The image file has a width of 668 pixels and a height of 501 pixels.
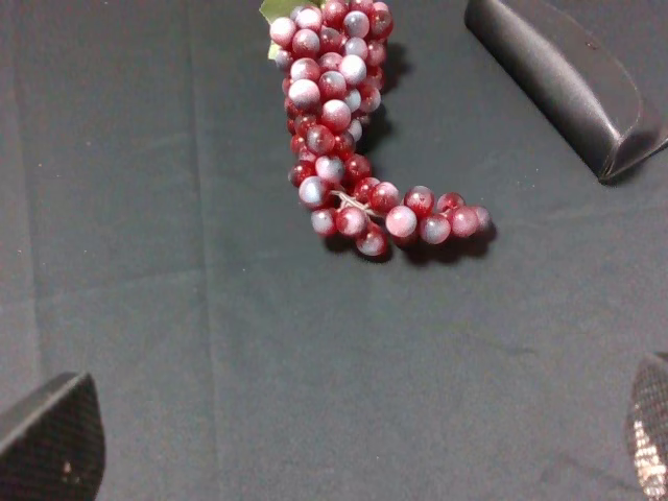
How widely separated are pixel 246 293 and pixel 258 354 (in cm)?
4.0

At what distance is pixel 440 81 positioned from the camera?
470 millimetres

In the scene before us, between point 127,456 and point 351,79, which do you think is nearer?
point 127,456

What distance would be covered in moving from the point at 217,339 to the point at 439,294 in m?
0.134

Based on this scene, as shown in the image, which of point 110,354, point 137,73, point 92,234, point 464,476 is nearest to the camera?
point 464,476

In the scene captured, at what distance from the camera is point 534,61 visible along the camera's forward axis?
0.436m

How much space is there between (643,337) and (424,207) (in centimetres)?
14.6

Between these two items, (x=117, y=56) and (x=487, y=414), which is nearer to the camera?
(x=487, y=414)

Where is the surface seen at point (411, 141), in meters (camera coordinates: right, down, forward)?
(0.050, -0.079, 0.441)

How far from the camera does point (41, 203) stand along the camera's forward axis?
41.3 cm

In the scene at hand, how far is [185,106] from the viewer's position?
1.498 feet

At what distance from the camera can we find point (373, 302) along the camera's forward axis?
1.240ft

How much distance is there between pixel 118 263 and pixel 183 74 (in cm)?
16.3

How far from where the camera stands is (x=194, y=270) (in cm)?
38.8

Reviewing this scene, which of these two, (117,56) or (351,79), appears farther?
(117,56)

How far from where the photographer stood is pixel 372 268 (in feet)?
1.276

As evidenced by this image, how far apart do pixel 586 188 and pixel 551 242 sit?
0.169ft

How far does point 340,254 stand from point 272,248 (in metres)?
0.043

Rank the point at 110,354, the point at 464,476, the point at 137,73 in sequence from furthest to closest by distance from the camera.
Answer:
the point at 137,73 → the point at 110,354 → the point at 464,476

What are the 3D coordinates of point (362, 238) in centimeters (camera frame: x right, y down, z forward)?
(1.4, -1.0, 38.2)

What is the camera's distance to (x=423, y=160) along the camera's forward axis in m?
0.432

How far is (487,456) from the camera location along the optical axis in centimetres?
33.3

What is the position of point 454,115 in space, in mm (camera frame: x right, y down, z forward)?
(82, -99, 453)
